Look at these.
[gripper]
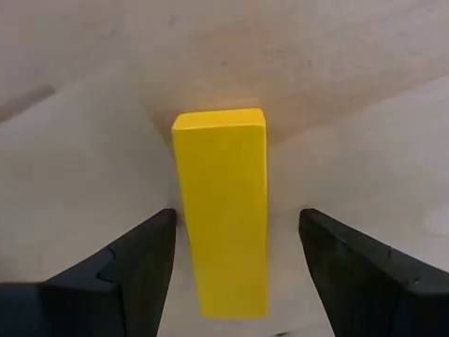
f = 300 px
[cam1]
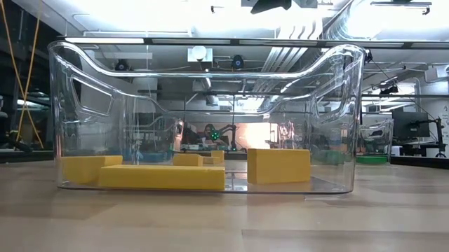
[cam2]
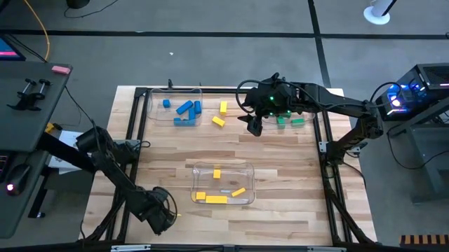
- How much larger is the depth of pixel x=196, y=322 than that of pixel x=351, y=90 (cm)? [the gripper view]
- 5.4 cm
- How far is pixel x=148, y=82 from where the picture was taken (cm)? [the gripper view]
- 9.2 cm
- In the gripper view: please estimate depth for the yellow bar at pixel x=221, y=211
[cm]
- 9.2 cm
